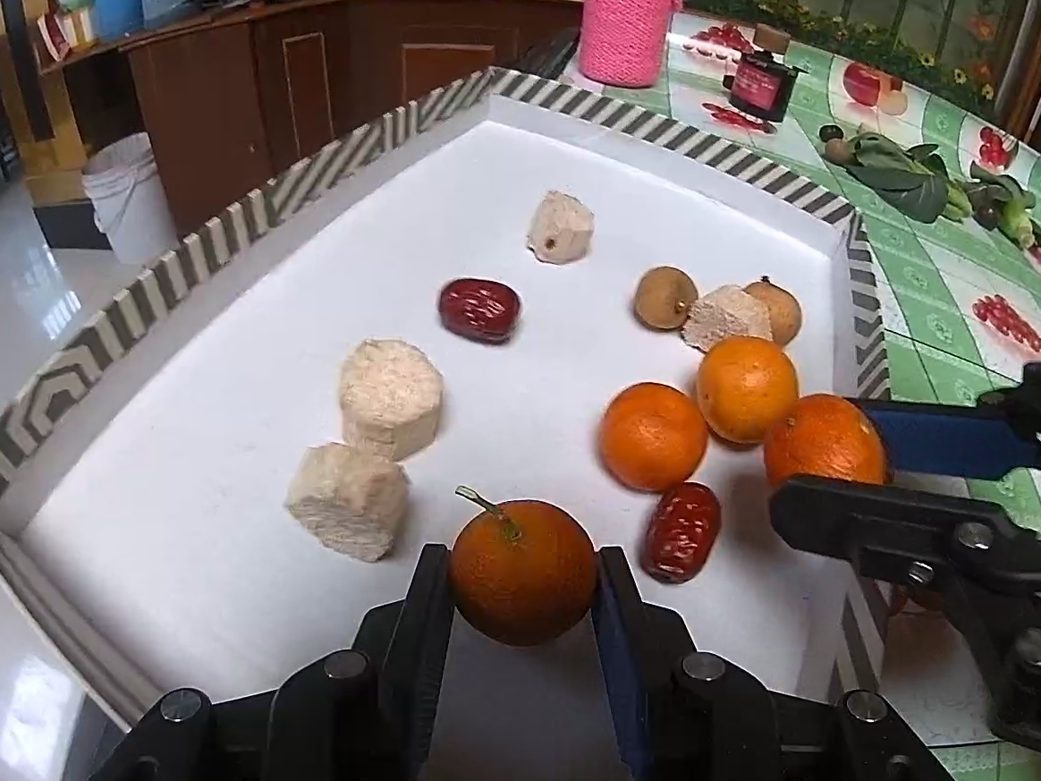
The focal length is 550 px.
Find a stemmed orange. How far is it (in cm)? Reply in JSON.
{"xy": [517, 600], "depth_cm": 10.1}
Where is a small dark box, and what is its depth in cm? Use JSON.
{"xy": [758, 82], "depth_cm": 39.4}
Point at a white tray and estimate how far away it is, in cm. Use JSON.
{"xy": [384, 126], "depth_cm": 20.9}
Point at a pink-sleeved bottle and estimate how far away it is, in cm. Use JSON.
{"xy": [630, 19], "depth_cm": 36.4}
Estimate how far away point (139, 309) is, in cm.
13.7
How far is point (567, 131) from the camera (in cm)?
27.3
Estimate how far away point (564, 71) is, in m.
0.437
